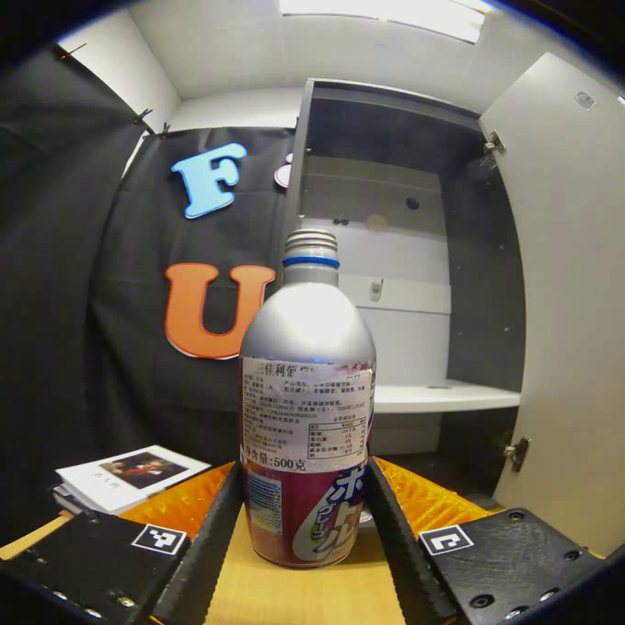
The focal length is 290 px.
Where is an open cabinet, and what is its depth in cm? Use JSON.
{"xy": [408, 276], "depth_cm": 62.2}
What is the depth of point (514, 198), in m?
0.349
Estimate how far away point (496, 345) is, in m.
0.439
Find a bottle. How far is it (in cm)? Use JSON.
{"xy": [306, 405], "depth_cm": 9.9}
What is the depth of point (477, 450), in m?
0.427
